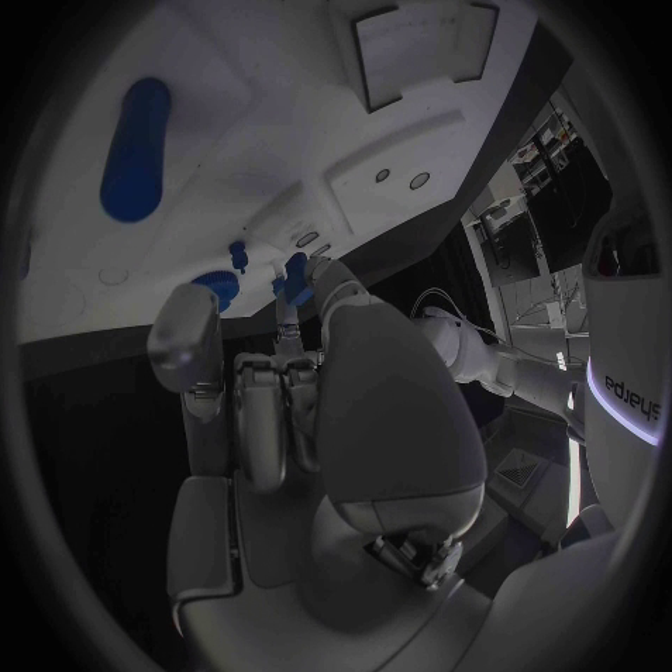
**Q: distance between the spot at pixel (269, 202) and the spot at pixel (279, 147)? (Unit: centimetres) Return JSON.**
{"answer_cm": 4}

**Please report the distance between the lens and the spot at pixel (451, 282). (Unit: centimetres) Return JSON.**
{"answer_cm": 107}

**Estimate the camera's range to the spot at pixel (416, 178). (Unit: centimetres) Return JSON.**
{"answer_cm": 14}

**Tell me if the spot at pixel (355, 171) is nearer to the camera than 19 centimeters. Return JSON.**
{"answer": true}

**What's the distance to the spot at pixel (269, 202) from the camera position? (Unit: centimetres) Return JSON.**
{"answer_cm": 12}

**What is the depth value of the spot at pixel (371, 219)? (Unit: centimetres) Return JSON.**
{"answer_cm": 19}

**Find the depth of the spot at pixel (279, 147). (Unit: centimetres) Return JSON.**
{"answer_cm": 8}

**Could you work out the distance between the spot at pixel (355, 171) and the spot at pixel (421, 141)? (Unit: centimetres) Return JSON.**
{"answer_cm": 6}

